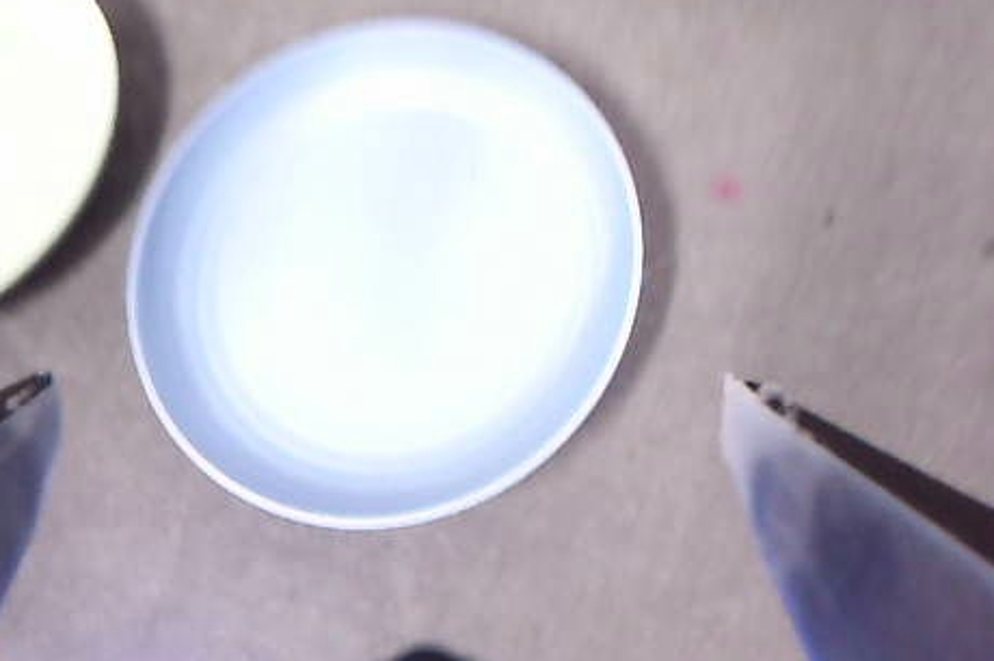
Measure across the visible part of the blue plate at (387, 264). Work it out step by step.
True size ≈ 20.2 cm
Edge pixels: (384, 20), (384, 528)
Size in the image = 528 - 20 = 508 px
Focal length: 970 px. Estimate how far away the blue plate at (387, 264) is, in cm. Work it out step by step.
Depth = focal length · true size / size in the image = 970 · 20.2 / 508 = 38.6 cm
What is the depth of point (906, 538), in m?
0.079
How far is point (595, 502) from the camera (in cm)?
33.9
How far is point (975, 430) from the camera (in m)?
0.318
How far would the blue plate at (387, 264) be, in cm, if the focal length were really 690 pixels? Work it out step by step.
Depth = focal length · true size / size in the image = 690 · 20.2 / 508 = 27.4 cm
